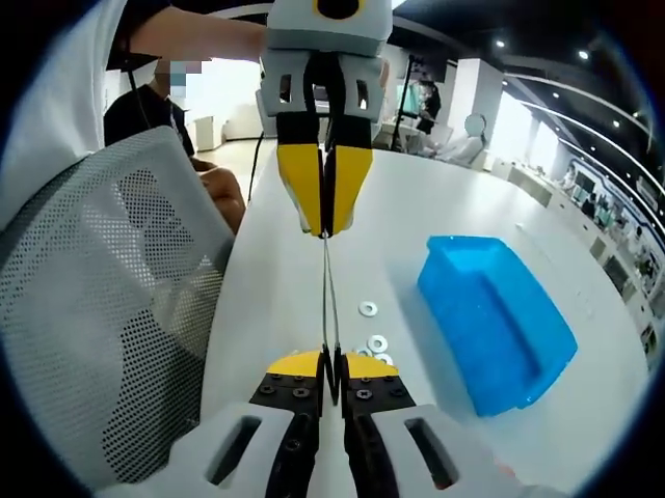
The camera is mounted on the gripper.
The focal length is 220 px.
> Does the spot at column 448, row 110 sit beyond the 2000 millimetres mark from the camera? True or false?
true
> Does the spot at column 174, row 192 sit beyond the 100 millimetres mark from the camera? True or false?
true
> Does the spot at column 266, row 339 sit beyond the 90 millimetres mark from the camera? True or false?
true
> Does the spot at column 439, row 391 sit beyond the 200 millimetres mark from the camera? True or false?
false
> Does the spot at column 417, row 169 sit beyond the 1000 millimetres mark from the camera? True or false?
false
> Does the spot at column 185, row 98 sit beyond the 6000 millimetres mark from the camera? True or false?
false
